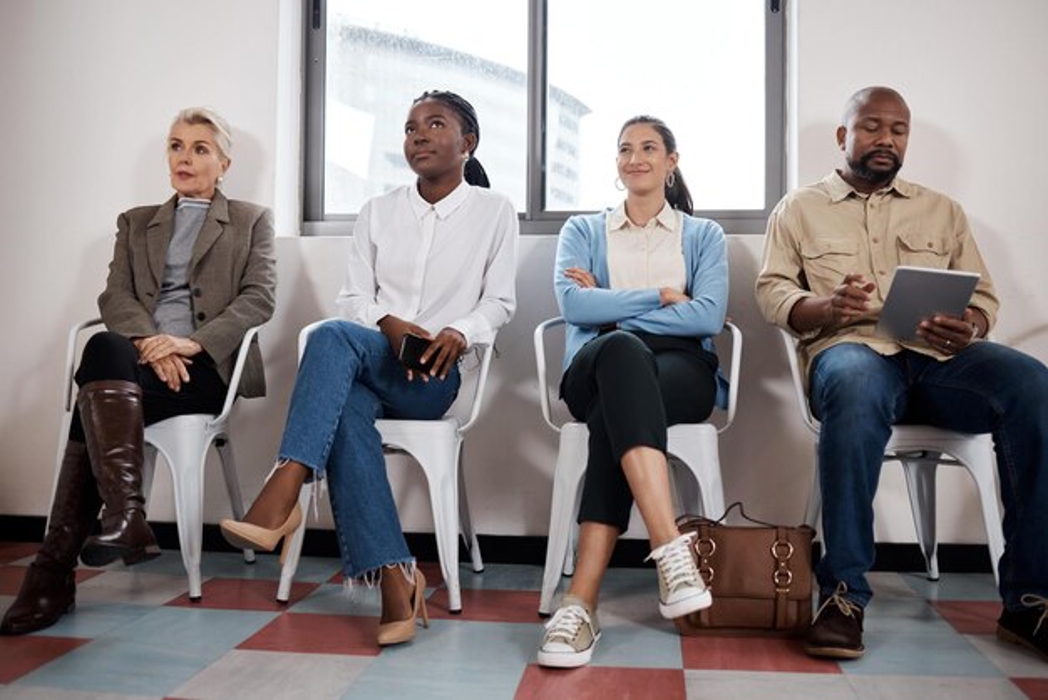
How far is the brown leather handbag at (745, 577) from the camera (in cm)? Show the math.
Endpoints: (679, 529), (815, 530)
Physical span ≈ 28.1 cm
Apparent span = √((815 - 679)² + (530 - 529)²) = 136 px
Focal length ≈ 920 px
Distance from the camera = focal length · physical span / apparent span = 920 · 28.1 / 136 = 190.1 cm
